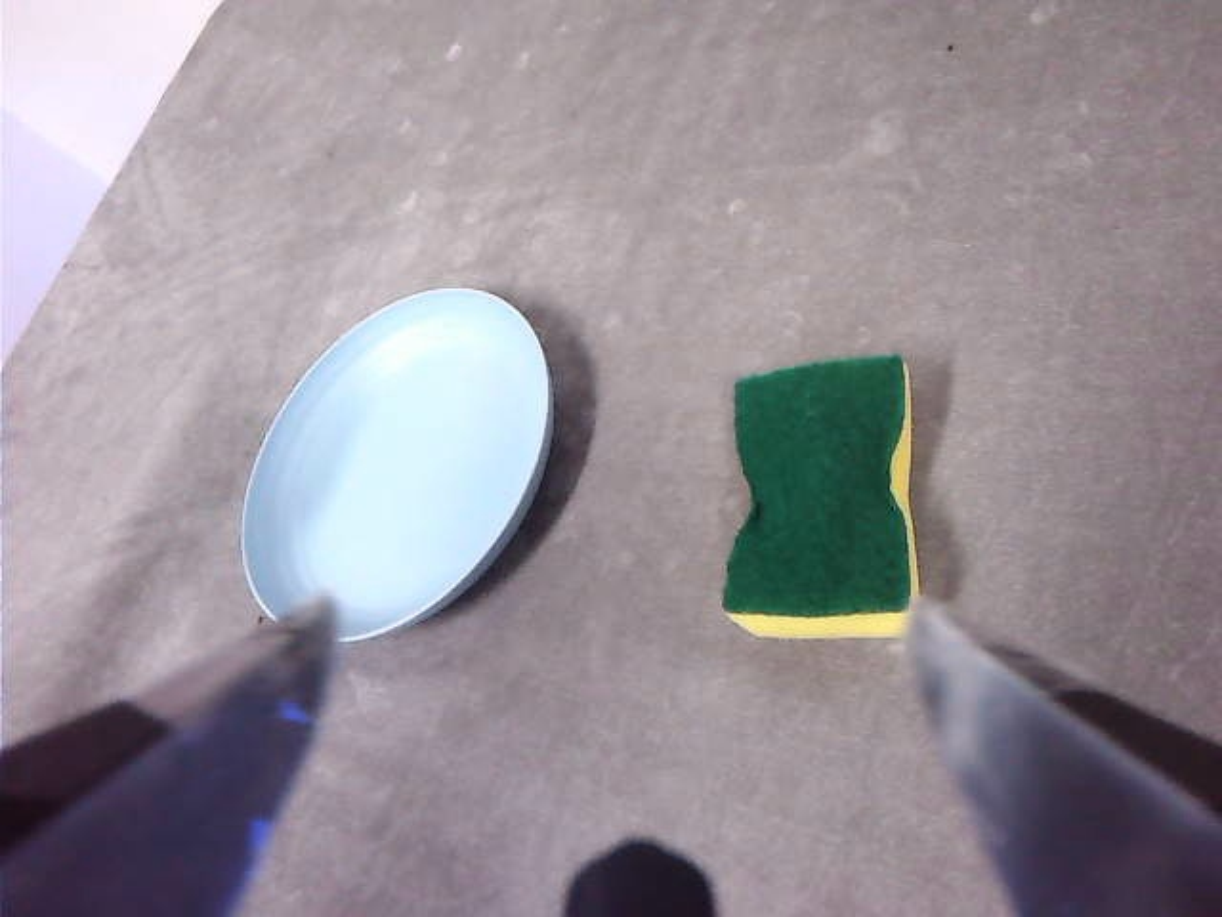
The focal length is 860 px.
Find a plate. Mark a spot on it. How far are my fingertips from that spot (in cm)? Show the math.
Where the fingertips would meet: pixel (625, 622), depth: about 13.4 cm
Plate: pixel (401, 459), depth: about 47.3 cm
Forward = object depth - fingertip depth = 47.3 - 13.4 = 33.9 cm
Right of the fingertips: about -12.3 cm
Down from the fingertips: about -2.4 cm
Distance = sqrt(forward^2 + right^2 + down^2) = sqrt(33.9^2 + (-12.3)^2 + (-2.4)^2) = 36.1 cm
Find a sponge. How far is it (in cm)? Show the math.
Position in the image: (821, 564)
Opposite edges: (821, 363), (821, 637)
Apparent span = 637 - 363 = 274 px
True span: about 10.3 cm
Depth = focal length * true span / apparent span = 860 * 10.3 / 274 = 32.3 cm
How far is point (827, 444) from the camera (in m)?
0.32
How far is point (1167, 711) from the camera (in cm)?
26.4
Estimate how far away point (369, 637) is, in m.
0.41
